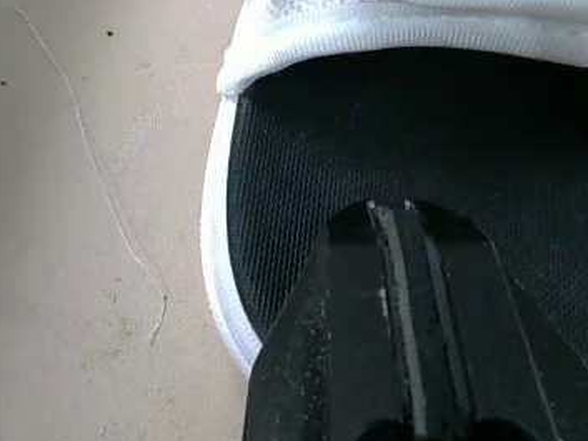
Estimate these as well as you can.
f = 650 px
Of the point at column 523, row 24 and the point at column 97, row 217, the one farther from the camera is the point at column 97, row 217.
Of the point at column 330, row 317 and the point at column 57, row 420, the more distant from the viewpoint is the point at column 57, row 420.
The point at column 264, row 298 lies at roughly 10.1 centimeters from the camera.
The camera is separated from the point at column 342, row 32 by 9.2 centimeters.
